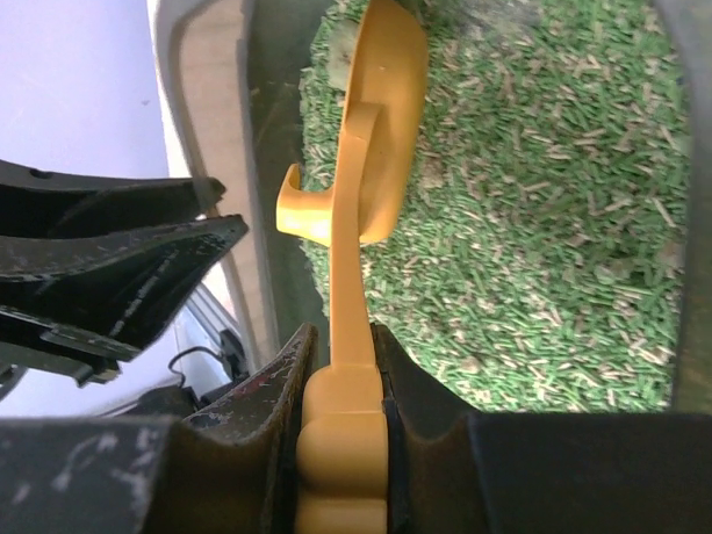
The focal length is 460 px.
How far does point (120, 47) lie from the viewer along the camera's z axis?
0.539m

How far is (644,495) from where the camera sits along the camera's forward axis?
31 millimetres

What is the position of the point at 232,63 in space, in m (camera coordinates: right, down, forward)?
(-0.060, -0.100, 0.223)

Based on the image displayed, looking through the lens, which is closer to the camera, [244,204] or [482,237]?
[482,237]

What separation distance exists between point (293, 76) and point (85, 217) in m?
0.126

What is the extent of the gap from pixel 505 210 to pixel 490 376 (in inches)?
2.71

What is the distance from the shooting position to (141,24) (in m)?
0.538

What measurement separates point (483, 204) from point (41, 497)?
0.588 feet

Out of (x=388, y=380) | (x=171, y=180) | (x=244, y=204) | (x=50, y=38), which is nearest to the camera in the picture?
(x=388, y=380)

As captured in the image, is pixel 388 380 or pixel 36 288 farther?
pixel 36 288

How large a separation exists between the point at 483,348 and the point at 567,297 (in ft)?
0.133

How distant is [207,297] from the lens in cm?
60.0

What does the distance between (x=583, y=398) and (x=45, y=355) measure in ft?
0.712

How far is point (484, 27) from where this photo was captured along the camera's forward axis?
0.607 ft

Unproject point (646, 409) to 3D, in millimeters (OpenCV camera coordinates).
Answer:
(103, 50, 158)

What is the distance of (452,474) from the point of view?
4.8 cm

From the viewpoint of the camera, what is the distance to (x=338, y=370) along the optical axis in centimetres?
9.6

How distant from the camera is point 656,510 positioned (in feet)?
0.098

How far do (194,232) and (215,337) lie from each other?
1.422ft

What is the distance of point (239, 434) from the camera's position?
0.065 m

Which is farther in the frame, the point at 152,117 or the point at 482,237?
the point at 152,117

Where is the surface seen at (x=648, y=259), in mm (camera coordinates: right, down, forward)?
(97, -3, 148)

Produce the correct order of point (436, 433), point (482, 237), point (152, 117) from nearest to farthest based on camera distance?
point (436, 433) < point (482, 237) < point (152, 117)
